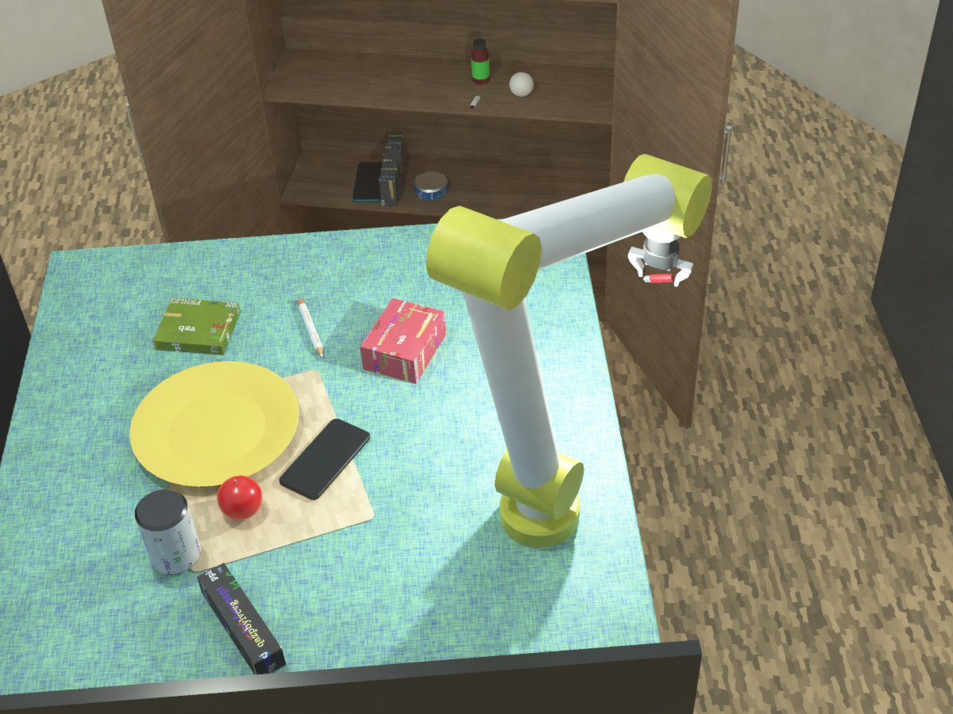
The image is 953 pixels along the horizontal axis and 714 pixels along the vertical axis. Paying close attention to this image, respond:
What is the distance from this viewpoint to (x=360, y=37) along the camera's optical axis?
3.314m

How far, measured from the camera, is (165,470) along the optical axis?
2053 millimetres

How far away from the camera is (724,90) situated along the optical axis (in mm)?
2583

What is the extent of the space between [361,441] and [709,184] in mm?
667

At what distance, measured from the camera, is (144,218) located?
12.891 feet

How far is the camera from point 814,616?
2.885m

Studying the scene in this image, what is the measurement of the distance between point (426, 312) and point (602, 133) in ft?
4.362

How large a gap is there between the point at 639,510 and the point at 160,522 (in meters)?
1.489

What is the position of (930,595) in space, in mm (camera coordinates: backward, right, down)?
(-2911, 981, 516)

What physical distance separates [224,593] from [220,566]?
4.7 centimetres

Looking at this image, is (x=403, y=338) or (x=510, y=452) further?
(x=403, y=338)

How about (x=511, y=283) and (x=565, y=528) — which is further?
(x=565, y=528)

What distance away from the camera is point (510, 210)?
11.098 ft

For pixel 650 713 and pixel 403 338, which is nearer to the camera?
pixel 650 713

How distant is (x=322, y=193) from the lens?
3458 mm

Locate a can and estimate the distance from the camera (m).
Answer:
(167, 531), 1.864 m

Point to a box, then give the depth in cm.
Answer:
[403,340], 218.3 cm

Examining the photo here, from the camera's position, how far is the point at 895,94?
3973 mm

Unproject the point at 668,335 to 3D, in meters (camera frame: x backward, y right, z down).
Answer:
(-3.192, 0.455, -0.052)
